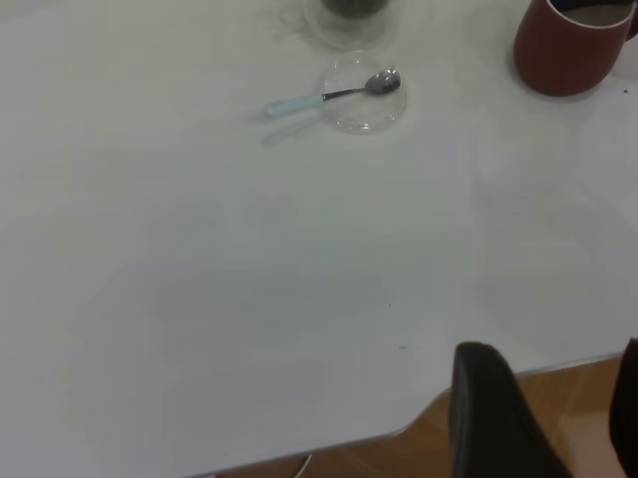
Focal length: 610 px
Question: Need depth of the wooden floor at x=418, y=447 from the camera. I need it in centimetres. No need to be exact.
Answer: approx. 126 centimeters

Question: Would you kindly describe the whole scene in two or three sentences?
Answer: The camera looks down at a pale table with a mostly empty surface. Near the far side are a small spoon with a light blue handle resting on a clear round dish, a clear container with something dark in it, and a dark red mug. A brown floor shows past the table's near edge, and black gripper fingers reach in at the lower right.

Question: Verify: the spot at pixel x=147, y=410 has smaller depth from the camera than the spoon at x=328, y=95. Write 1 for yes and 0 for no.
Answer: 1

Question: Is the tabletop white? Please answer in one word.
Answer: Yes

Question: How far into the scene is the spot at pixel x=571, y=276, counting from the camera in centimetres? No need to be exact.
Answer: approx. 50 centimeters

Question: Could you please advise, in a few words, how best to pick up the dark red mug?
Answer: Keep it upright, gripping its handle.

